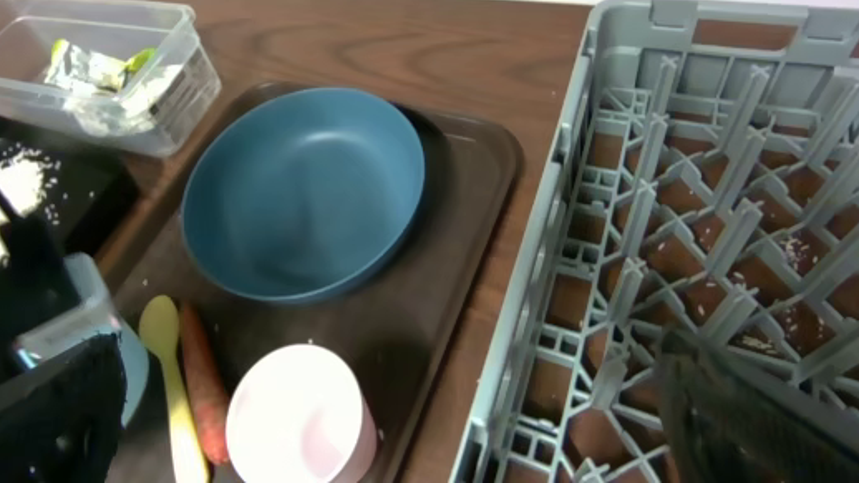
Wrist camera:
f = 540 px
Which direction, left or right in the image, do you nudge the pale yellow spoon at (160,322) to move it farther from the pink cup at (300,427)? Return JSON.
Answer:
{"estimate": "left"}
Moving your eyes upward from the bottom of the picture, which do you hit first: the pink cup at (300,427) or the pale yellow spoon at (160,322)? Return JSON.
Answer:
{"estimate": "the pink cup"}
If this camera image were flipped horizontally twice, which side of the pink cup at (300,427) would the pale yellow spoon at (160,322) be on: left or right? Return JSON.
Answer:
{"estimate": "left"}
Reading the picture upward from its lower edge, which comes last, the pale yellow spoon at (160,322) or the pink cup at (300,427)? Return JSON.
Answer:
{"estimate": "the pale yellow spoon"}
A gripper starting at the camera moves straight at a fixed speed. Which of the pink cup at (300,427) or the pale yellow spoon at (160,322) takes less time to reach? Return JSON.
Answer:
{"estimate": "the pink cup"}
